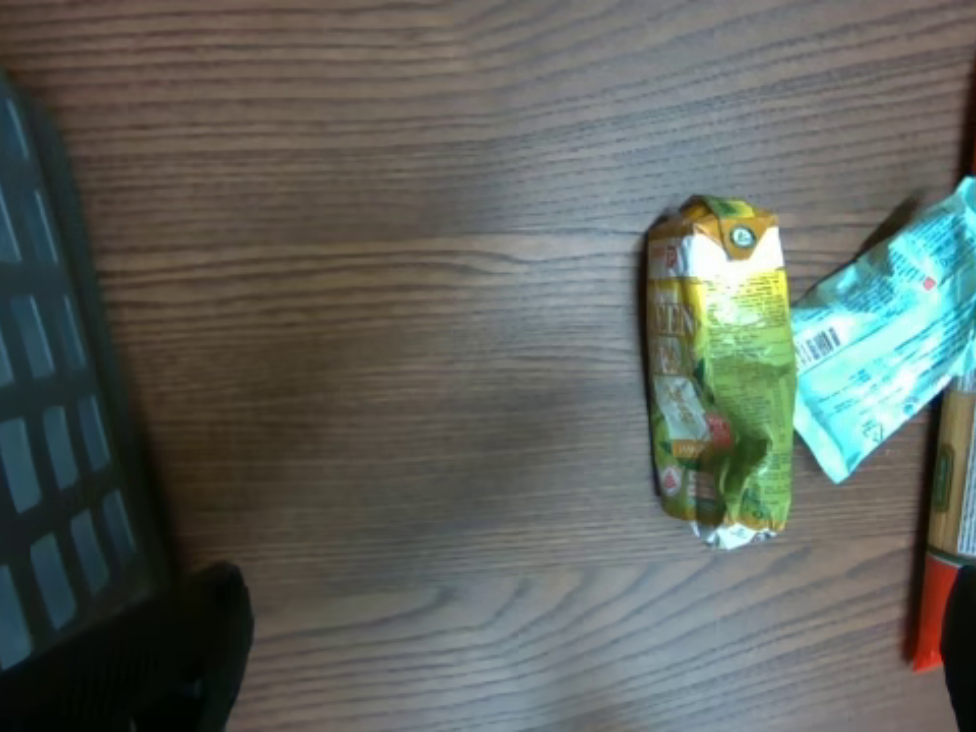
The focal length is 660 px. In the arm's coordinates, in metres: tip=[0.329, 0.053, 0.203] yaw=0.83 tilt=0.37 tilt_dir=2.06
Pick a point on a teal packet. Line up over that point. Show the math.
Teal packet: at (924, 312)
Going straight down, the gripper lands at: (526, 390)
Gap right in the picture ≈ 0.174 m
Gap up in the picture ≈ 0.038 m
Picture right, in the arm's axes = (cos(yaw), sin(yaw)) = (cos(0.83), sin(0.83)) = (0.675, 0.738)
Picture up, in the arm's axes = (-sin(yaw), cos(yaw)) = (-0.738, 0.675)
Move = gap right × picture right + gap up × picture up = 0.174 × (0.675, 0.738) + 0.038 × (-0.738, 0.675) = (0.089, 0.154) m
Target = tip + move = (0.329, 0.053) + (0.089, 0.154) = (0.418, 0.207) m
Distance to move = √(0.089² + 0.154²) = 0.178 m
Lined up to begin with (within 0.02 m)? 0.178 ≥ 0.02, so no
